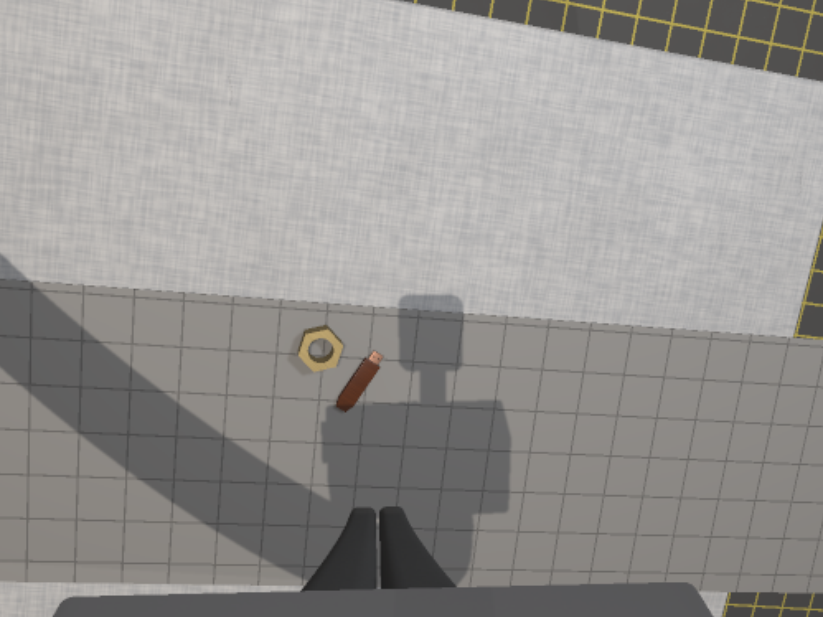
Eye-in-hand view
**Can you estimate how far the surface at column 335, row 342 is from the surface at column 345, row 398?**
about 42 millimetres

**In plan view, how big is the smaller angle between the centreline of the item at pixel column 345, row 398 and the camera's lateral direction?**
about 55°

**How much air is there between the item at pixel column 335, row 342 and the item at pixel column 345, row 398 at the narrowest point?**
about 16 millimetres

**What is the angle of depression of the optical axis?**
about 74°

